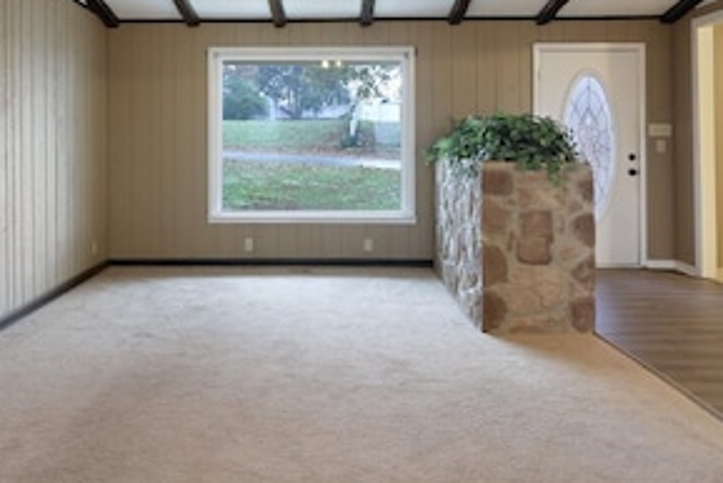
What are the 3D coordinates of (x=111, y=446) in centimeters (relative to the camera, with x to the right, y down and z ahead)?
(-100, 79, 274)

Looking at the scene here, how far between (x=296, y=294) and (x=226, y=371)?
186cm

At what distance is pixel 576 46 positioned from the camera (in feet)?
21.2

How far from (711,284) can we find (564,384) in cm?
318

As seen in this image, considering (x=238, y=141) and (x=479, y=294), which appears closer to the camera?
(x=479, y=294)

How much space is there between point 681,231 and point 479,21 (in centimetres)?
274

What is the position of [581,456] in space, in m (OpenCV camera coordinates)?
(0.83, 0.79, 2.75)

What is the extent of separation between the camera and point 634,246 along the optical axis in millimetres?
6730

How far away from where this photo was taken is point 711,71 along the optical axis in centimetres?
619

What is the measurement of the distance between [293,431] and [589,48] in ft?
16.7

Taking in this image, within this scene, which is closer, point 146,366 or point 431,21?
point 146,366

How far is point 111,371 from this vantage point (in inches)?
143

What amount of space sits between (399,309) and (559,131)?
1.68 metres

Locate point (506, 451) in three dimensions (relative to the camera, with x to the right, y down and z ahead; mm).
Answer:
(549, 790, 2773)

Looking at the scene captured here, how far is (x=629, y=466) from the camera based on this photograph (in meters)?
2.68

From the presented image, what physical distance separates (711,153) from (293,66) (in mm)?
3941

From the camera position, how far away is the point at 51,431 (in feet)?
9.43

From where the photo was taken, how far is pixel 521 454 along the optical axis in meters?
2.76

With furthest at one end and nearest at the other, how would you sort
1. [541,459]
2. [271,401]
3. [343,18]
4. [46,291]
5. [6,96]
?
[343,18], [46,291], [6,96], [271,401], [541,459]

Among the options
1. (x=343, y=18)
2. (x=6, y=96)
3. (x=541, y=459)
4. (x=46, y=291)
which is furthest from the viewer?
(x=343, y=18)

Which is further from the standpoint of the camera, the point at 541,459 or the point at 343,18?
the point at 343,18

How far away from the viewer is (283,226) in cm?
667

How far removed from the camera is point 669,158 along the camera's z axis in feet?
21.8
